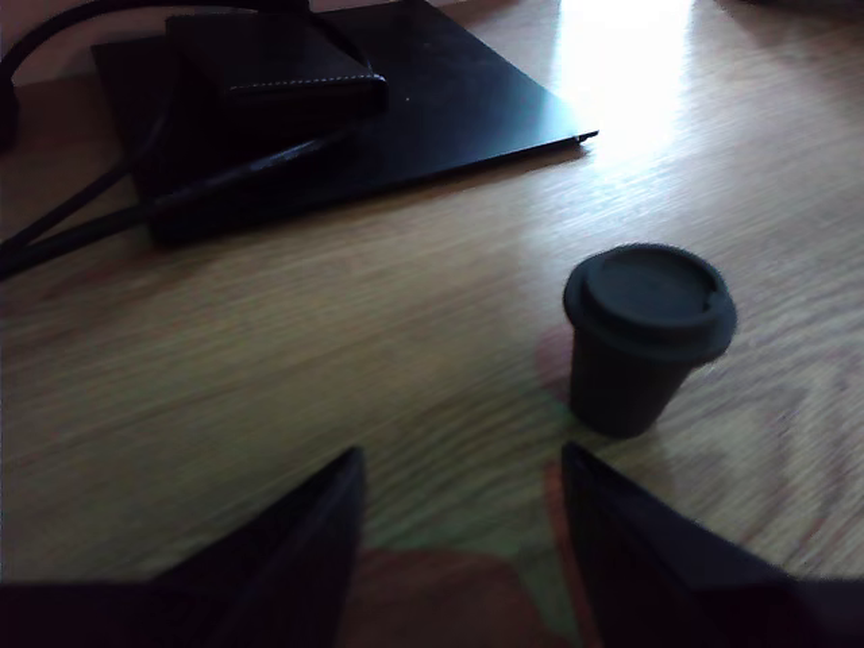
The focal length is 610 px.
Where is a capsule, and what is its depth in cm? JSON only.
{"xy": [645, 338], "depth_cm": 12.3}
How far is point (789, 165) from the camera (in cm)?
25.2
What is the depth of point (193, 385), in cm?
15.8
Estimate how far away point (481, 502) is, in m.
0.138
